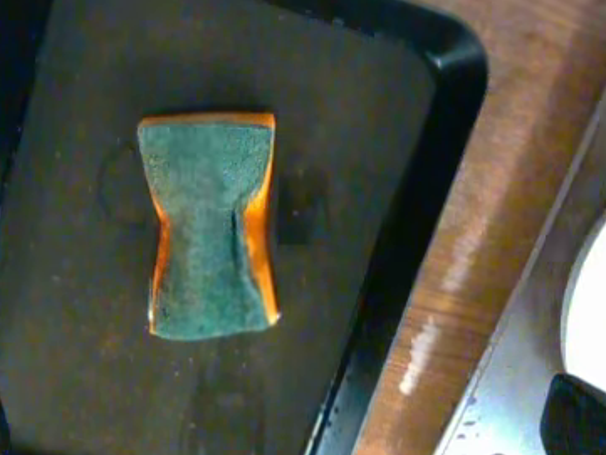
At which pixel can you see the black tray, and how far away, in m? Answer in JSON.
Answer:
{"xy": [413, 200], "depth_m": 0.255}

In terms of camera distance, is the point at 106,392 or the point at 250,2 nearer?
the point at 250,2

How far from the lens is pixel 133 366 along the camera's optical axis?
0.262 metres

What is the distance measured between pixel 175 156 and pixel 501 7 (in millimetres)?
163

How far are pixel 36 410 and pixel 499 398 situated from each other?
232 millimetres

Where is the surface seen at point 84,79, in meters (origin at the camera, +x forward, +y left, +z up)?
(0.238, 0.098, 0.066)

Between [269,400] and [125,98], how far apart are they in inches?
6.31

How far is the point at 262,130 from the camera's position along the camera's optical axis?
8.63 inches

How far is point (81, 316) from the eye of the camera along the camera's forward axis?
25.5 cm

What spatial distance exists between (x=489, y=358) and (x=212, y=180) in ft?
0.547

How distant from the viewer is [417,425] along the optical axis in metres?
0.283

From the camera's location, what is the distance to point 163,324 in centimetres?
23.5

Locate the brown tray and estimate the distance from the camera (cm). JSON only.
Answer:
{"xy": [529, 366], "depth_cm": 28.2}

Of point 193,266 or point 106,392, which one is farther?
point 106,392

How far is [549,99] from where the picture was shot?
0.260 meters

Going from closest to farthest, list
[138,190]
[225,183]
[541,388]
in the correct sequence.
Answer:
1. [225,183]
2. [138,190]
3. [541,388]

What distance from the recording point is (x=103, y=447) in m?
0.268

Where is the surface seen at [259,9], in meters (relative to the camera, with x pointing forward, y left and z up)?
(0.240, 0.020, 0.097)

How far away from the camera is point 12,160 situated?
24.0cm
